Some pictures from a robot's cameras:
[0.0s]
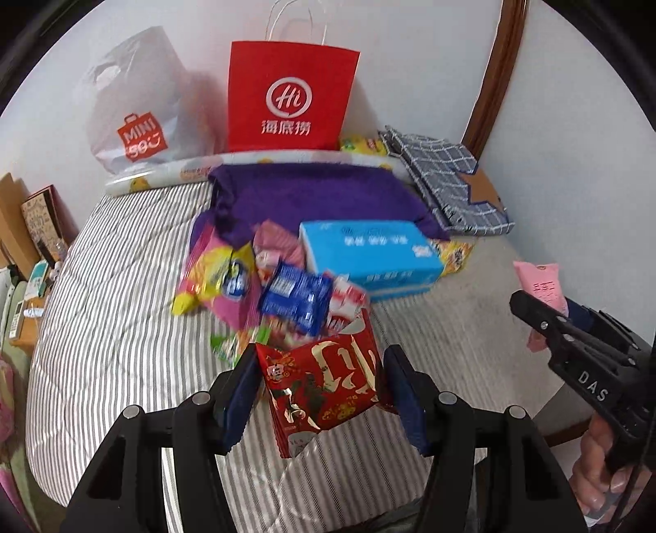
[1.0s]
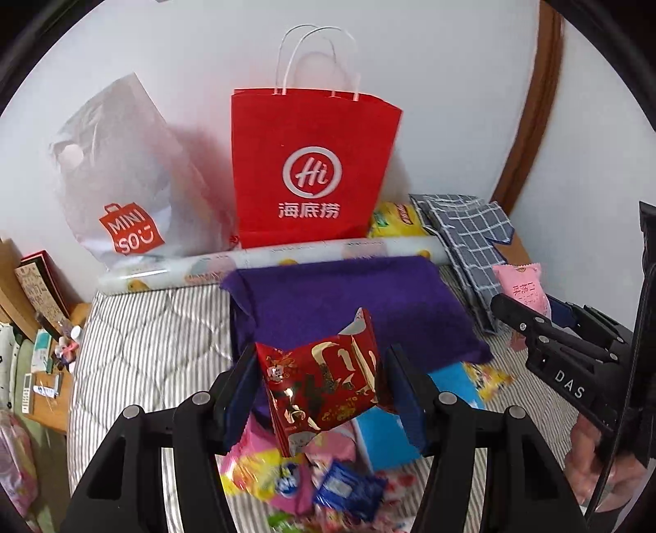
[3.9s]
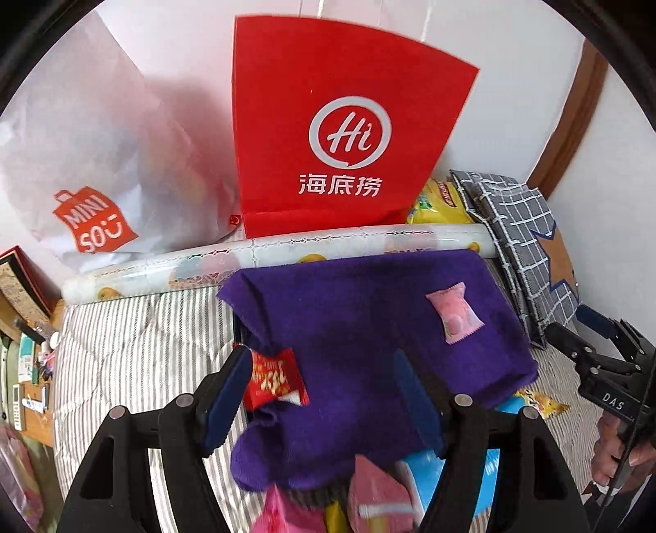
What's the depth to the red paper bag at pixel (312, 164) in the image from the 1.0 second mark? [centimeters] 32.8
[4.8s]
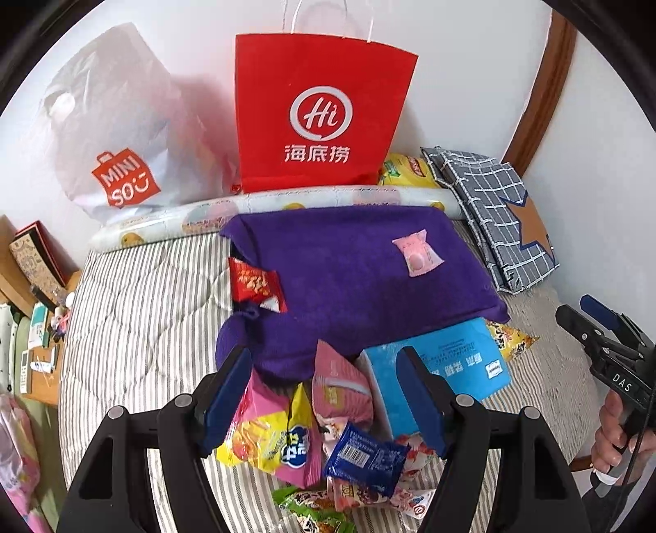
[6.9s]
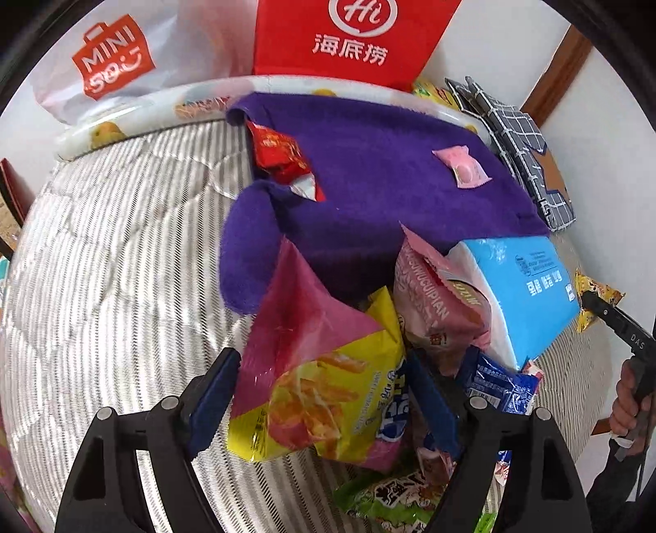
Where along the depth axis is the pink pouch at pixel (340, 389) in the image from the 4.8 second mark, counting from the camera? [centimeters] 17.6
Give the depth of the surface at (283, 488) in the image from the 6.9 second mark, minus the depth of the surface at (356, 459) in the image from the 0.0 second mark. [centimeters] -7.7
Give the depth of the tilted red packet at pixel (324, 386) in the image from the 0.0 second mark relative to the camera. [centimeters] 9.0
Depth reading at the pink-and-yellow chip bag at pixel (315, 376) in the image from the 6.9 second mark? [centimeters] 8.6
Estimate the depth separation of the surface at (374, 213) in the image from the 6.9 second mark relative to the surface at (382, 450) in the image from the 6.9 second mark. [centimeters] 10.2
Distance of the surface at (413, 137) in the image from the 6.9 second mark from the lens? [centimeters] 27.0
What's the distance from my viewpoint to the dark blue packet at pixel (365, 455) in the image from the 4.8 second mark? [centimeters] 15.8
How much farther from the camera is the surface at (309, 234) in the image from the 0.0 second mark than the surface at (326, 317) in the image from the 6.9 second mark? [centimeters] 17.3
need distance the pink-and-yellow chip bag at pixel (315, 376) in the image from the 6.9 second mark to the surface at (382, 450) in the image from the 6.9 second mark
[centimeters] 5.0
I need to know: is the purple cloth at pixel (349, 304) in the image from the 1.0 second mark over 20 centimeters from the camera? Yes
